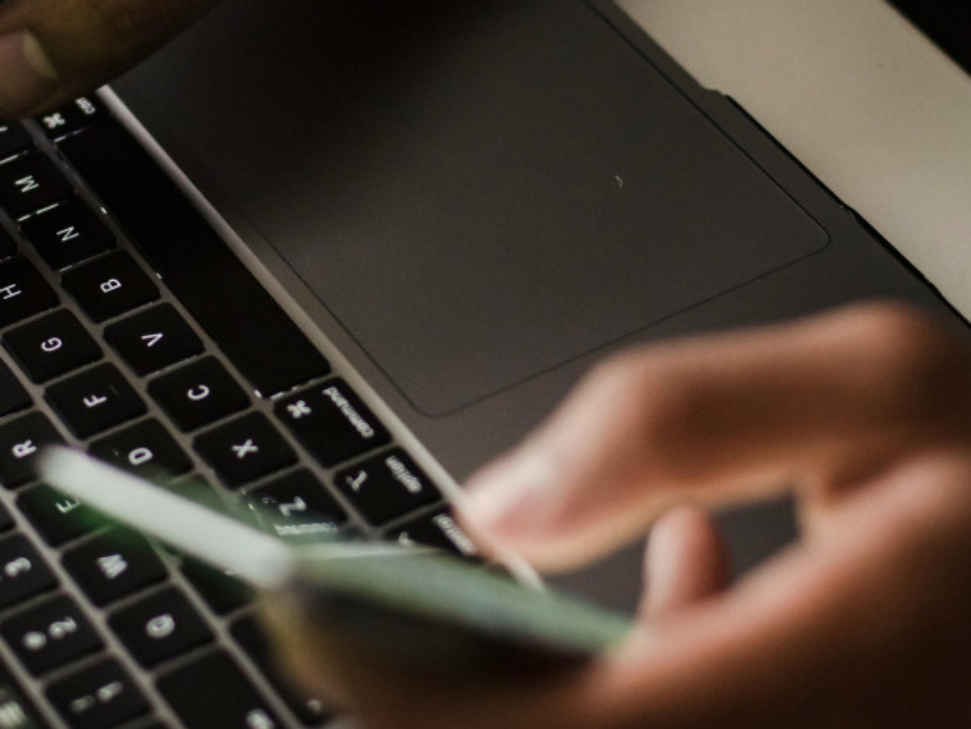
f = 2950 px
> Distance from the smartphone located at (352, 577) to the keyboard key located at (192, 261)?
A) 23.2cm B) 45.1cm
A)
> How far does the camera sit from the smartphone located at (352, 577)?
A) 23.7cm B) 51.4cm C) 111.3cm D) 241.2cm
B)
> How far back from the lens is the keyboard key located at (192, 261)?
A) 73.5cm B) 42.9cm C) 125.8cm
A)
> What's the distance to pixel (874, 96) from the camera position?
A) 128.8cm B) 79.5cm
B)
